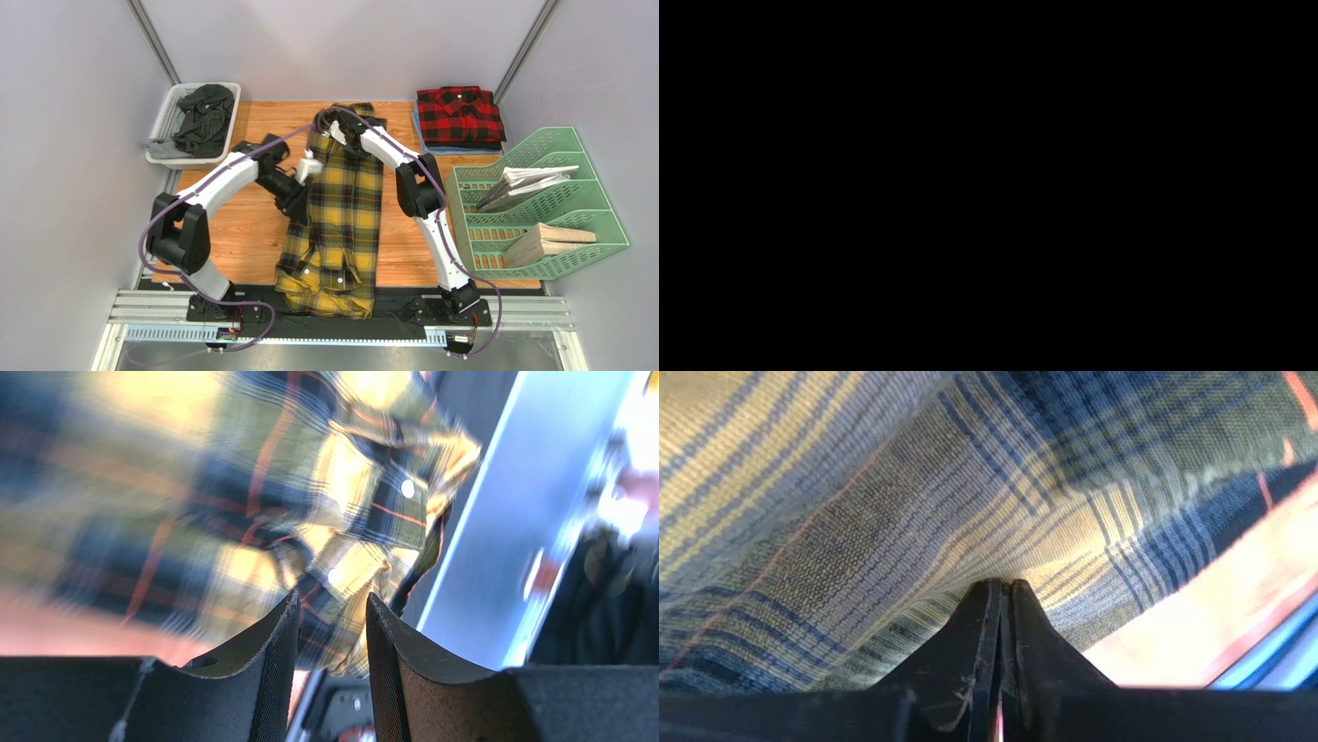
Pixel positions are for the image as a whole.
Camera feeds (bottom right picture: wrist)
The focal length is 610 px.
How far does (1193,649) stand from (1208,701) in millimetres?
224

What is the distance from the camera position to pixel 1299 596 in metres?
0.264

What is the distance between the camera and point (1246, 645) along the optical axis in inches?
10.64

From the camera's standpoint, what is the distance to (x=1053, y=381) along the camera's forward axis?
126 millimetres

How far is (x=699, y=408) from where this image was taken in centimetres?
9.1

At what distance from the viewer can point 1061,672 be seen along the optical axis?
84 millimetres

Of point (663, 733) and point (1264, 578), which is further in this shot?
point (1264, 578)

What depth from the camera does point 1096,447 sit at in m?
0.130

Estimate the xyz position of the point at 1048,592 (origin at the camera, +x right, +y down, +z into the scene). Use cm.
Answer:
(1.5, 0.9, 15.3)

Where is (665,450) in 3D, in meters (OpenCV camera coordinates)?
(-0.048, -0.016, 0.090)

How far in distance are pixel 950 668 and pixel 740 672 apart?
0.066 m

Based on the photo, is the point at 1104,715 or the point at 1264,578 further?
the point at 1264,578

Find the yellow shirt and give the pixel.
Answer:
(831,415)

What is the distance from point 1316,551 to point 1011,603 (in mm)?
183

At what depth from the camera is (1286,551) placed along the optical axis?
0.231m

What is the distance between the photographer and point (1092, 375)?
0.411ft

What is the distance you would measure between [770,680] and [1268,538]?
6.78 inches

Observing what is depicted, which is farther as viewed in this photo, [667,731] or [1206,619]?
[1206,619]
